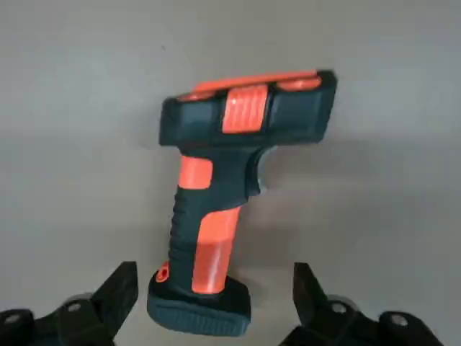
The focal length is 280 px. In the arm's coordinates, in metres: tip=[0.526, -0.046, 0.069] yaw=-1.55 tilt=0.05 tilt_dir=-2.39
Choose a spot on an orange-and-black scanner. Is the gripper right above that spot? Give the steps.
Orange-and-black scanner: at (223, 125)
Going straight down, the gripper lands at: (218, 251)
Error right in the picture ≈ 0.005 m
Error up in the picture ≈ 0.078 m
Picture right, in the arm's axes = (cos(yaw), sin(yaw)) = (cos(-1.55), sin(-1.55)) = (0.021, -1.000)
Picture up, in the arm's axes = (-sin(yaw), cos(yaw)) = (1.000, 0.021)
Move = error right · picture right + error up · picture up = 0.005 · (0.021, -1.000) + 0.078 · (1.000, 0.021) = (0.078, -0.003) m
Goal = tip + move = (0.526, -0.046) + (0.078, -0.003) = (0.604, -0.049) m
Distance to move = √(0.078² + (-0.003)²) = 0.078 m
Lined up (within 0.02 m)? 0.078 ≥ 0.02, so no
